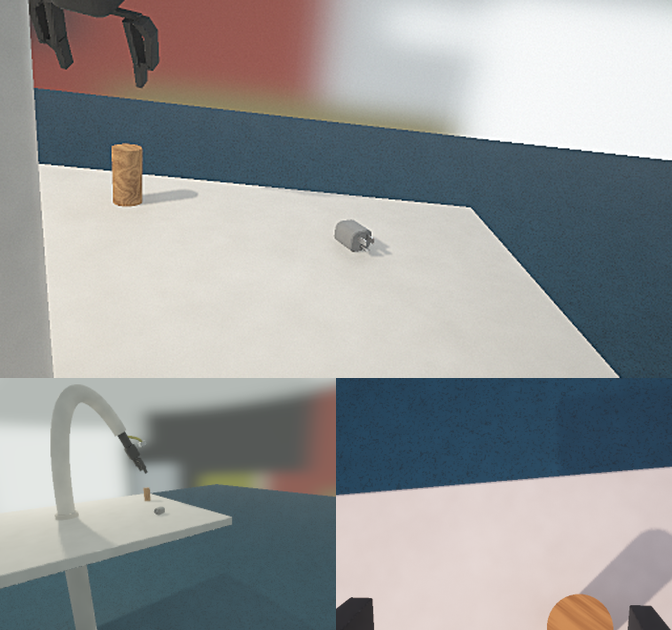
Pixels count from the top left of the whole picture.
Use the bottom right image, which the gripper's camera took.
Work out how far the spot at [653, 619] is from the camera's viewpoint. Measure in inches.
It's roughly 4.5 inches from the lens.

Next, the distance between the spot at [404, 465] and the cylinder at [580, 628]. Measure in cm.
My estimate is 98.7 centimeters.

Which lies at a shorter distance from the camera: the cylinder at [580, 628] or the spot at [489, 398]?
The cylinder at [580, 628], I think.

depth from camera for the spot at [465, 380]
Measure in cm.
Around 117.5 centimeters.

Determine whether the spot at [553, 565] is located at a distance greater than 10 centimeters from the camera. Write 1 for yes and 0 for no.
1

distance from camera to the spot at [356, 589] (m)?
0.315 meters or so.

